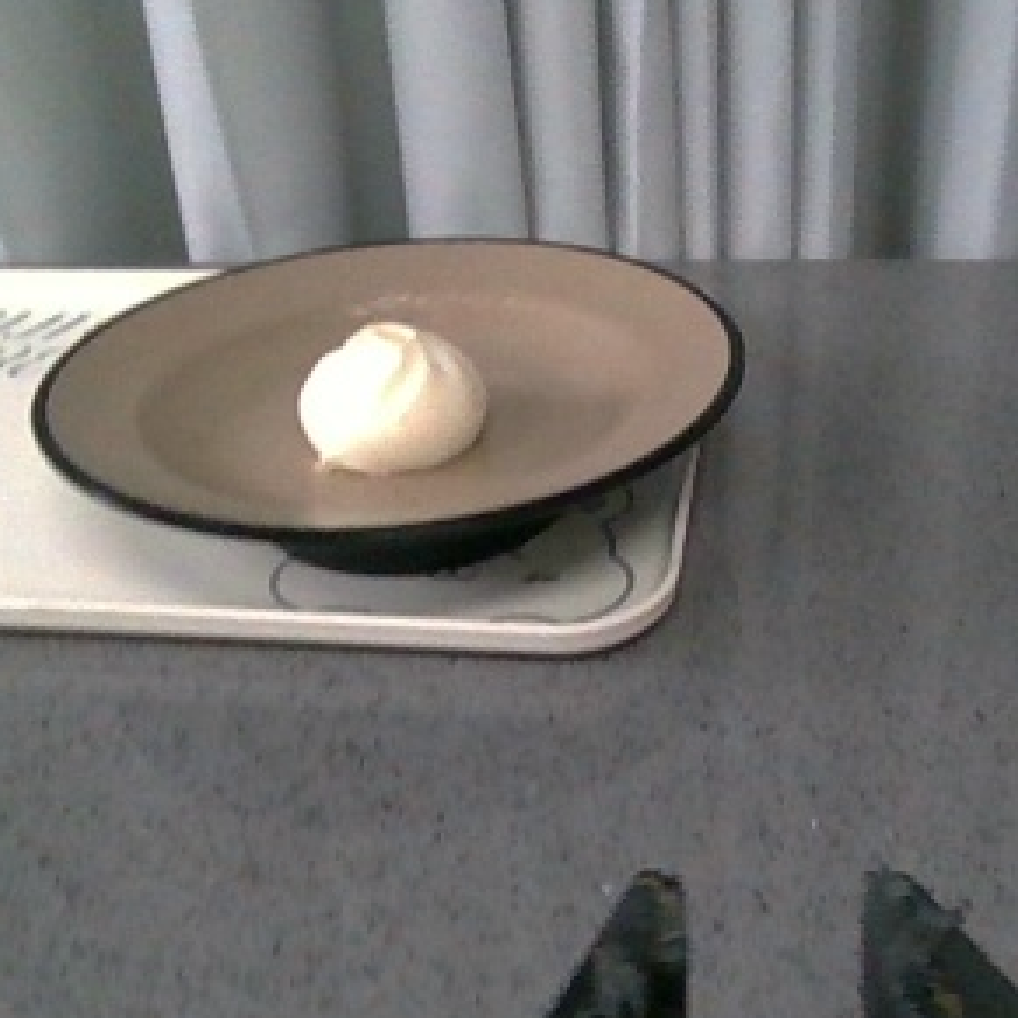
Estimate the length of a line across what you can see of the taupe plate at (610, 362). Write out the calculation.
Physical size ≈ 21.6 cm
Edges: (36, 405), (725, 405)
Size in pixels = 725 - 36 = 689 px
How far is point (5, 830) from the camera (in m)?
0.344
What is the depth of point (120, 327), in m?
0.494
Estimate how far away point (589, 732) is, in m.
0.368
